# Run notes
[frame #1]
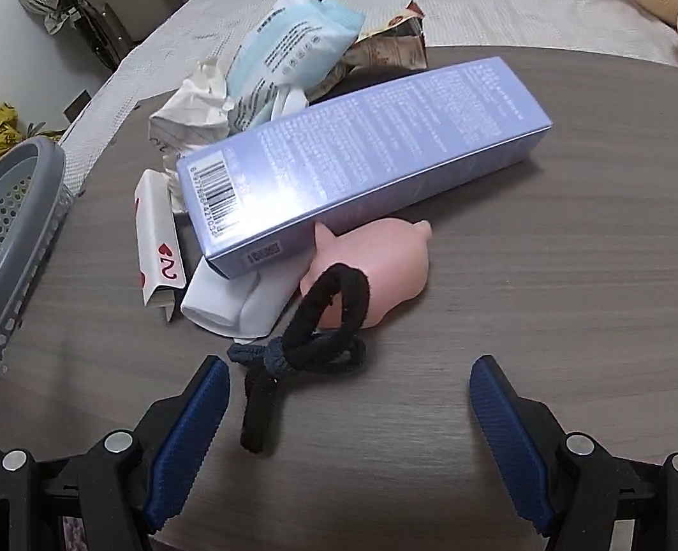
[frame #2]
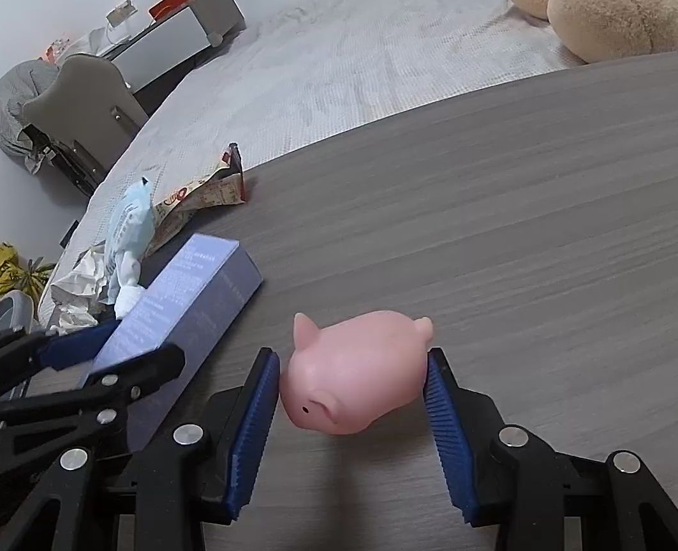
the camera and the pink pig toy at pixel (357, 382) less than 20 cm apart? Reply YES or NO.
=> YES.
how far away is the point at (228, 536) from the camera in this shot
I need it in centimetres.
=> 14.0 cm.
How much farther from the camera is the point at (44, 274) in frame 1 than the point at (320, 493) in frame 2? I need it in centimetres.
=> 7.7 cm.
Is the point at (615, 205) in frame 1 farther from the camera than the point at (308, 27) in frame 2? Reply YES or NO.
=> NO.
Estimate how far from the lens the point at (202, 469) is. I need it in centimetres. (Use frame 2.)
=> 7.0 cm.
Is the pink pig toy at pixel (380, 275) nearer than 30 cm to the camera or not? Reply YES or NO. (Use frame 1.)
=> YES.
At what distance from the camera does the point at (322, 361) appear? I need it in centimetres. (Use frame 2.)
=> 10.9 cm.
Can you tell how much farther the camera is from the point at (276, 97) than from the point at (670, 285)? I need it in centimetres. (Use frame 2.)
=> 58.7 cm.
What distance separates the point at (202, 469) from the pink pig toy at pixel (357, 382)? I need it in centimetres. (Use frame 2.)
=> 5.0 cm.
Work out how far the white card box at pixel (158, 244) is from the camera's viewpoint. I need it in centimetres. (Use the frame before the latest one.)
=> 16.3 cm.
